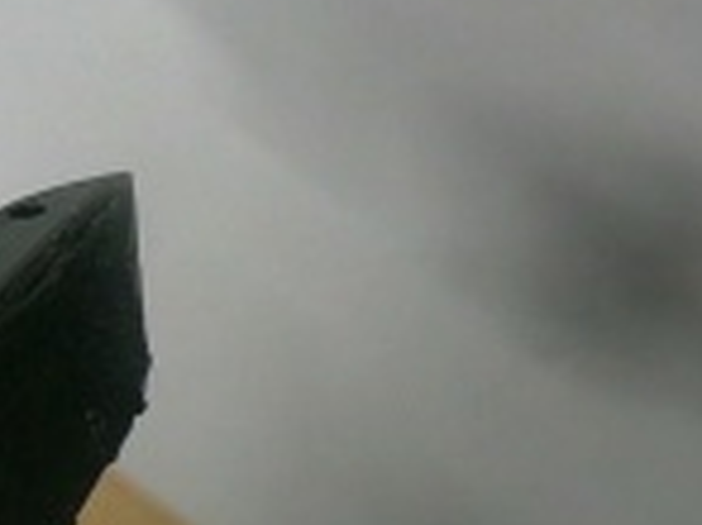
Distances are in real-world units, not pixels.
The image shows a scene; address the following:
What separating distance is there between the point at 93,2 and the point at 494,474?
0.282ft

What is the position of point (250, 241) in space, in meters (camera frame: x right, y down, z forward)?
(-0.014, -0.003, 0.146)

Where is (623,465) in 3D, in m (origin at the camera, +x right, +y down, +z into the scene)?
(0.039, 0.028, 0.146)

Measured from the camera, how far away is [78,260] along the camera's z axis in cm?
8.6

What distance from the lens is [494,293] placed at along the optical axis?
0.464ft

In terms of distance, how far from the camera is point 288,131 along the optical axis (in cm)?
14.0

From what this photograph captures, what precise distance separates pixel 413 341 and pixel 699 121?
49 mm

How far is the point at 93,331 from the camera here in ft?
0.293

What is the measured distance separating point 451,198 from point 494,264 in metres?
0.011

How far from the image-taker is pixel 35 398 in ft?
0.257

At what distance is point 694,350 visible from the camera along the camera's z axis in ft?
0.453

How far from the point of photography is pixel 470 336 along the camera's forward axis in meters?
0.144

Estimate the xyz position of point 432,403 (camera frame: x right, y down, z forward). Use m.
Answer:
(0.012, 0.020, 0.148)

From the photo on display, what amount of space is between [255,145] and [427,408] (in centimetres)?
4.4

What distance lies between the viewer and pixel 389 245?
0.142 metres

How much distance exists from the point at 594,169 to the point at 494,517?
54mm

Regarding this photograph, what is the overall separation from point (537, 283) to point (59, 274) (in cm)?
7.5

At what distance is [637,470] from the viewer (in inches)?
5.73
